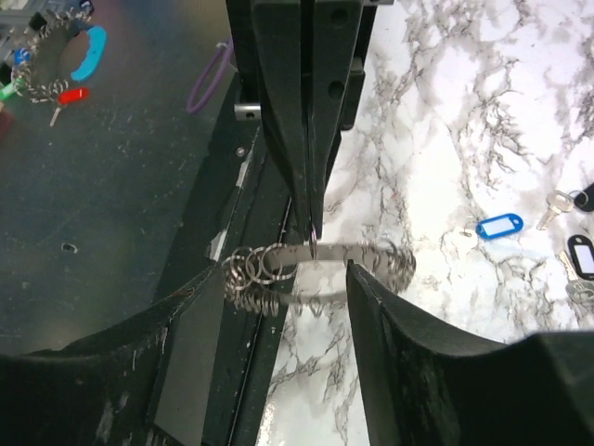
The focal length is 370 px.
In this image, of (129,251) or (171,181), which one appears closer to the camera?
(129,251)

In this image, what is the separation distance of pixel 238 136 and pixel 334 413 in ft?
1.132

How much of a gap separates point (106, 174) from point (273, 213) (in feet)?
0.797

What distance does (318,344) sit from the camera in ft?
1.199

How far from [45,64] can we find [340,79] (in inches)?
24.94

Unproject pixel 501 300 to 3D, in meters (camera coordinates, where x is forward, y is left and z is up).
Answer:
(0.357, -0.200, -0.074)

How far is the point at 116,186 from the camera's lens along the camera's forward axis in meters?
0.477

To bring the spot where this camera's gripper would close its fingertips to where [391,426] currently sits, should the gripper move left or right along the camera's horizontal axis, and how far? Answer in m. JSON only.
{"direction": "right", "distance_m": 0.027}

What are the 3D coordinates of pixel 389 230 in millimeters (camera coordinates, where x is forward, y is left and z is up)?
(402, -99, -6)

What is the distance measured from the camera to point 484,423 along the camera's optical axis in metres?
0.047

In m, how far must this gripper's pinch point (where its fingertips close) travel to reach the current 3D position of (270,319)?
0.249

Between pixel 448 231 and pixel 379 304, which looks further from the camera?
pixel 448 231

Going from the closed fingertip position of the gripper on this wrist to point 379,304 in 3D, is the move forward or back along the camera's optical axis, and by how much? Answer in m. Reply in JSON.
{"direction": "back", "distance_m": 0.048}

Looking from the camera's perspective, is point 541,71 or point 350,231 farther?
point 541,71

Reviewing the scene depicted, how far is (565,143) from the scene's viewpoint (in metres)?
0.413

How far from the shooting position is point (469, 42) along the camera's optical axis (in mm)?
492

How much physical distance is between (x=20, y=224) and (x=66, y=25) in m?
0.379

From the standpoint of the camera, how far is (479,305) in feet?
1.175

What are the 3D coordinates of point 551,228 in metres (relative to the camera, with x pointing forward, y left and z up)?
(0.378, -0.264, -0.003)

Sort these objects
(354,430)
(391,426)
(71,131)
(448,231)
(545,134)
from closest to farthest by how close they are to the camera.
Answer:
(391,426)
(354,430)
(448,231)
(545,134)
(71,131)

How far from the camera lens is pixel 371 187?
426mm

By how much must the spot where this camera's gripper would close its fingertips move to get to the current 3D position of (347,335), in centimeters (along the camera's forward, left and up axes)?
(21.6, -5.4, -9.1)

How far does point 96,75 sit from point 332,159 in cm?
52.6

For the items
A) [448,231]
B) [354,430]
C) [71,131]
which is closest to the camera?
[354,430]

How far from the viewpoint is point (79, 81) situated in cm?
56.6

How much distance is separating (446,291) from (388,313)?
305mm

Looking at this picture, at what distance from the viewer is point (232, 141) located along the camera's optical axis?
0.478 m
